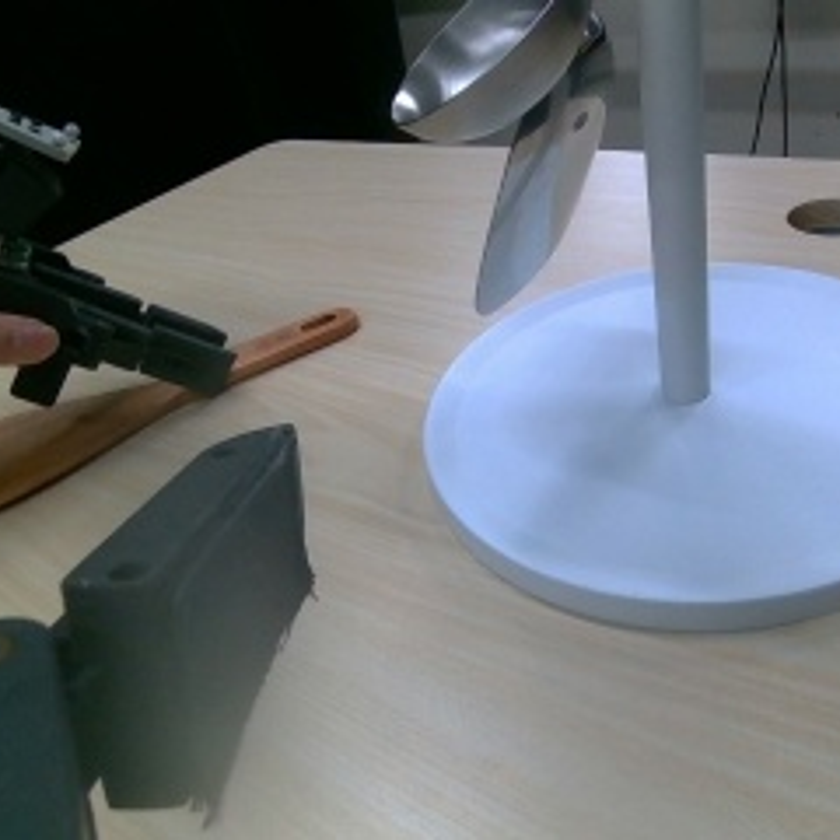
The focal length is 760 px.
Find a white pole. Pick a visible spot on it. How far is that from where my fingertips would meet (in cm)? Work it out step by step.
Where the fingertips would meet: pixel (576, 477), depth ≈ 11.2 cm
White pole: pixel (670, 64), depth ≈ 21.6 cm
Ahead = object depth − fingertip depth = 21.6 − 11.2 = 10.4 cm
Right of the fingertips ≈ 3.5 cm
Down from the fingertips ≈ -11.0 cm
Straight-line distance = √(ahead² + right² + down²) = √(10.4² + 3.5² + (-11.0)²) = 15.5 cm
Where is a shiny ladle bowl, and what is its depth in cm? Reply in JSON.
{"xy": [519, 47], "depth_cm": 18.1}
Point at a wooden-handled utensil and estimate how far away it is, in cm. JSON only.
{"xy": [8, 456], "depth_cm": 33.9}
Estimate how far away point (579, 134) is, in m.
0.250
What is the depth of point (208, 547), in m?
0.071
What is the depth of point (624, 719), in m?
0.201
